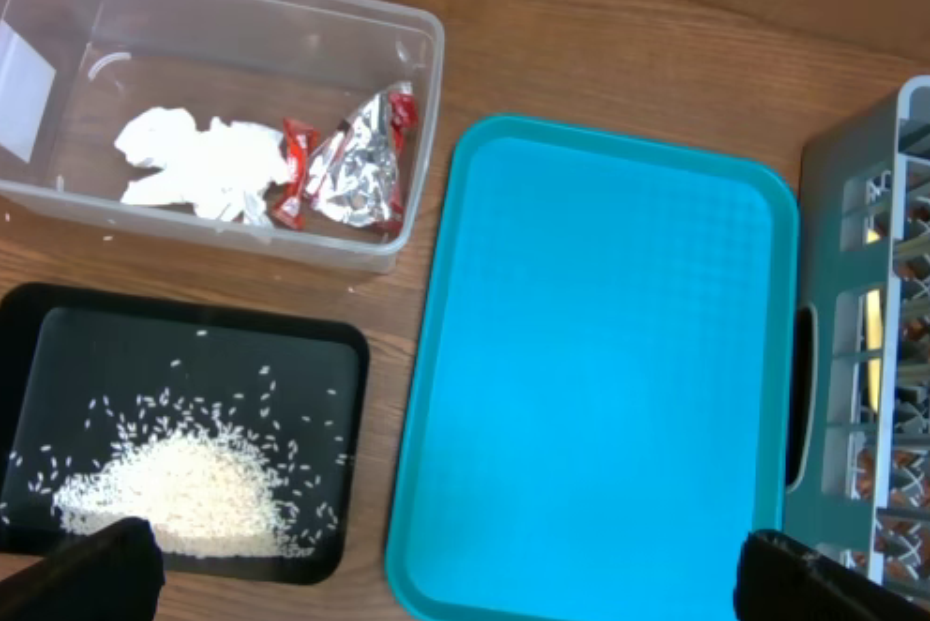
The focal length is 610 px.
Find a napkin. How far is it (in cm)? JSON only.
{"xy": [207, 162], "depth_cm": 47.8}
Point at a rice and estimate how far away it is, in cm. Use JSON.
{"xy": [188, 492], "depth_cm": 45.9}
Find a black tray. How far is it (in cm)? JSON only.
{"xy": [300, 374], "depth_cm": 48.2}
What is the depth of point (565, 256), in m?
0.517
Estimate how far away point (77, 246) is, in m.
0.485
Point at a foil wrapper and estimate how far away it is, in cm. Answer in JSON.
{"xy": [351, 169], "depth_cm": 48.7}
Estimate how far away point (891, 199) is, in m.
0.445
